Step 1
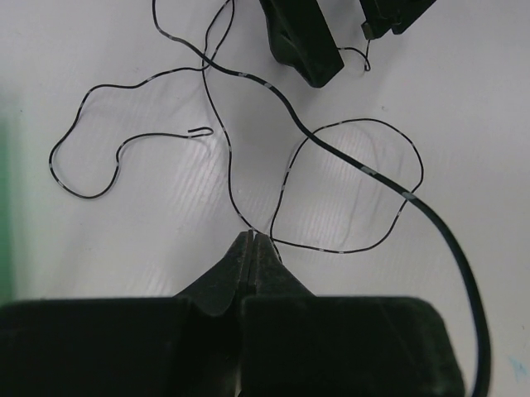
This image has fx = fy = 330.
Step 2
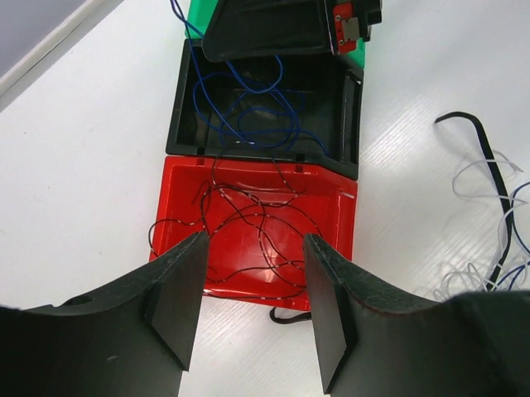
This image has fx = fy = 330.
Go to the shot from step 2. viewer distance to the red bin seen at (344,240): 30 cm
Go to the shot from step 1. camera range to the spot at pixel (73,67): 21 cm
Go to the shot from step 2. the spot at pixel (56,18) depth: 43 cm
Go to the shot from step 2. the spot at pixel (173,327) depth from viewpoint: 9 cm
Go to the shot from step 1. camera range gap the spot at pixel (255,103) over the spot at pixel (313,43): 7 cm
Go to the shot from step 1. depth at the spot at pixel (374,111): 25 cm
